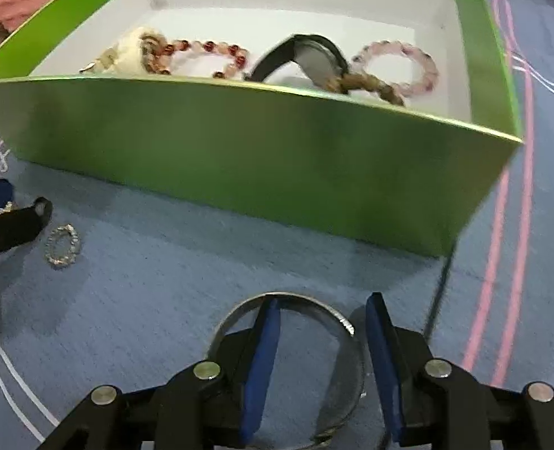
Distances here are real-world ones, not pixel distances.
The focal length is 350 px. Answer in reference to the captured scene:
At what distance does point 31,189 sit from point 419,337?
0.721 ft

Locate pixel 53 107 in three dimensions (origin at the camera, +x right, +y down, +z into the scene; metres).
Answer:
(-0.099, -0.049, 0.122)

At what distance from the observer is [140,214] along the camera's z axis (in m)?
0.159

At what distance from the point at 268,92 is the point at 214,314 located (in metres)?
0.086

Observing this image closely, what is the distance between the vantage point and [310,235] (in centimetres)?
14.4

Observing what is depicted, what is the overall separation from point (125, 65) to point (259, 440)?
194 mm

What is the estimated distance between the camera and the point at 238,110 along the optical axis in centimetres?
9.6

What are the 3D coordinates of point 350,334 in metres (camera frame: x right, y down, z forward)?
(0.026, 0.041, 0.122)

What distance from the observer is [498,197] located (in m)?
0.144

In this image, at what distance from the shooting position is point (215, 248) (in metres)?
0.146

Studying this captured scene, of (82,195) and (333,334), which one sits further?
(82,195)

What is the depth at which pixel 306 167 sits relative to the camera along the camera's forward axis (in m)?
0.109

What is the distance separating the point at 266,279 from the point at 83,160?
0.368 ft

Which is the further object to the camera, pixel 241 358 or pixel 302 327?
pixel 302 327

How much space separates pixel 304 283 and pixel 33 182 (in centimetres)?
17.9

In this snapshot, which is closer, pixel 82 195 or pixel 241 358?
pixel 241 358

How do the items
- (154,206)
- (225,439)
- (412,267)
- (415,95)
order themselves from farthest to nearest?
(415,95), (154,206), (412,267), (225,439)

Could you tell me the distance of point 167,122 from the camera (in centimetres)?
11.0

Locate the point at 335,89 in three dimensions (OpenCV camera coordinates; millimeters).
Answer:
(26, -64, 153)

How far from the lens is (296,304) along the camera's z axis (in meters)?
0.130

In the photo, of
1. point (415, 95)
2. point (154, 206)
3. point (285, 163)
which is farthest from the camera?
point (415, 95)

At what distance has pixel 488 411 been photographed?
5.9cm

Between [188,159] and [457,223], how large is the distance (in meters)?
0.100
